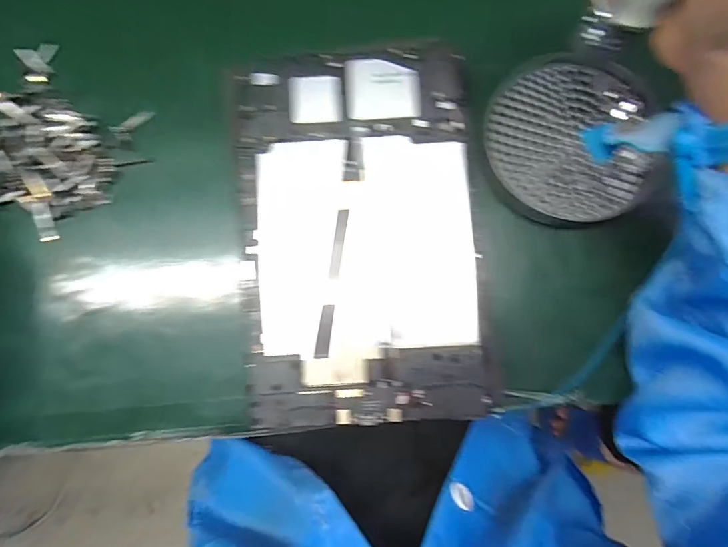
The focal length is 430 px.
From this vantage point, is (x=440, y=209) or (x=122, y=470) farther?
(x=122, y=470)

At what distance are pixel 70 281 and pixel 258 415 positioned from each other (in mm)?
172

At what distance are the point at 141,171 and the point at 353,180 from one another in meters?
0.159

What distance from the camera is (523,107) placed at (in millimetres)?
298

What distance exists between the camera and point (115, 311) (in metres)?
0.306

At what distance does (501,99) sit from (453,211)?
0.294 ft

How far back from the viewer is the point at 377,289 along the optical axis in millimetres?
276

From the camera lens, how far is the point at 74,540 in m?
0.968

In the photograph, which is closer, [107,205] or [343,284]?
[343,284]

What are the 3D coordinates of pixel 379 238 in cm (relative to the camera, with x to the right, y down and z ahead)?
(1.0, -2.3, 28.1)

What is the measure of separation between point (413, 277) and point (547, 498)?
230mm

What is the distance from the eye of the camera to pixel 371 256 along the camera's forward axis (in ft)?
0.914

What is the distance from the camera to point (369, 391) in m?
0.266

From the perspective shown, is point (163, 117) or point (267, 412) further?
point (163, 117)

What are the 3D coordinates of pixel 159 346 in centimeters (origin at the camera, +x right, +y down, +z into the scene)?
(-14.3, 5.1, 29.9)

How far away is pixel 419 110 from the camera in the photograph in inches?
11.16

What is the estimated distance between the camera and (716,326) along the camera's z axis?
0.240 metres

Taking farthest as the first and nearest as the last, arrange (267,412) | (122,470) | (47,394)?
(122,470) > (47,394) > (267,412)

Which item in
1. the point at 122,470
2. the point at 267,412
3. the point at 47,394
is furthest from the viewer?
the point at 122,470

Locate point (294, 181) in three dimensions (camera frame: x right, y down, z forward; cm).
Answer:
(-4.6, -6.0, 28.2)

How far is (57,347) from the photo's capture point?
0.305 metres

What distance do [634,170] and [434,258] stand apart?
0.492 feet

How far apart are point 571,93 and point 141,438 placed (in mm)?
383
